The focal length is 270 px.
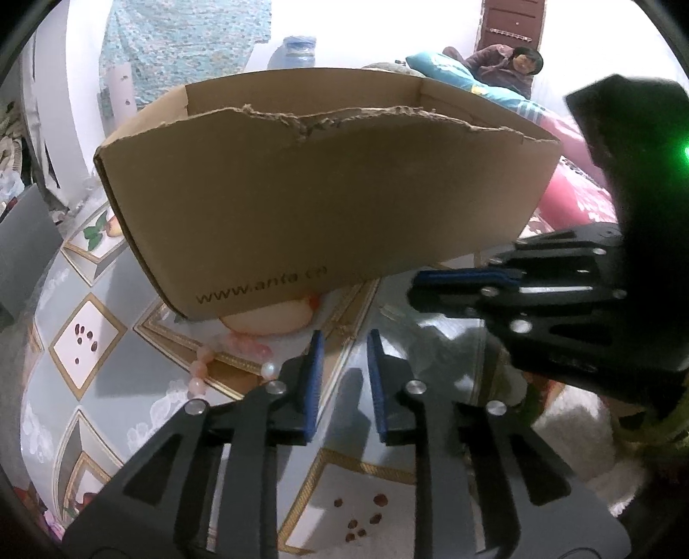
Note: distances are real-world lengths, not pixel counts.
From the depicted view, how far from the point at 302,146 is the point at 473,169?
0.10 meters

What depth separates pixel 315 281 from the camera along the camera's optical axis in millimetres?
151

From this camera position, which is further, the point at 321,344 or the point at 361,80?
the point at 361,80

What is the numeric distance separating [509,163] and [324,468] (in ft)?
0.65

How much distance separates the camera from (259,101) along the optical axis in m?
0.23

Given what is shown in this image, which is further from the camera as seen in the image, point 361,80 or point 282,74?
point 361,80

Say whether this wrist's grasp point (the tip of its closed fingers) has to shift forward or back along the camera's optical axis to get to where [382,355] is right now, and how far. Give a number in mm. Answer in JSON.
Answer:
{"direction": "back", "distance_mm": 29}

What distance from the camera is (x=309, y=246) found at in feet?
0.42

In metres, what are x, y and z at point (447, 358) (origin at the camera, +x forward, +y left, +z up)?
(0.139, -0.058, -0.049)

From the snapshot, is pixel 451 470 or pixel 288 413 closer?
pixel 451 470

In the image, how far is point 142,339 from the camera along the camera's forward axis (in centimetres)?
12.4

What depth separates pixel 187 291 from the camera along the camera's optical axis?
0.388ft

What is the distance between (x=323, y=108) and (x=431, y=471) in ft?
1.08

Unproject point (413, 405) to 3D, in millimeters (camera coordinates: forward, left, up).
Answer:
(74, -21, -41)

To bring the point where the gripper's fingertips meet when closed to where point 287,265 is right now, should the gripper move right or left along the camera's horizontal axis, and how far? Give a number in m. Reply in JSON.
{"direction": "left", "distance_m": 0.030}

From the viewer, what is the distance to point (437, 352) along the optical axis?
0.465 feet

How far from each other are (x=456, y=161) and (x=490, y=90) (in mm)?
759

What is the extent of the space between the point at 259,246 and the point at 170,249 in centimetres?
4.2

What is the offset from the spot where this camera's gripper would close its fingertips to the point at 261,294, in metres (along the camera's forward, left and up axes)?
(0.012, 0.047, 0.024)

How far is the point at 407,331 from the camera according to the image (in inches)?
5.90

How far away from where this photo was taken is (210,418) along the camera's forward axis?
0.07 metres

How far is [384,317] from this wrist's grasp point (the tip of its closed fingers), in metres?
0.04

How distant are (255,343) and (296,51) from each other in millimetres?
2106

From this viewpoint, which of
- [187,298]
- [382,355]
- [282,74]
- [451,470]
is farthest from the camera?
[282,74]

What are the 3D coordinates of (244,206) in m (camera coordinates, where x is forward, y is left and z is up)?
(0.097, 0.040, 0.027)

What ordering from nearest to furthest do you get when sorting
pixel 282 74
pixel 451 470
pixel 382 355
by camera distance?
1. pixel 451 470
2. pixel 382 355
3. pixel 282 74

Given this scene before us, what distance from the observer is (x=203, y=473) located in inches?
1.92
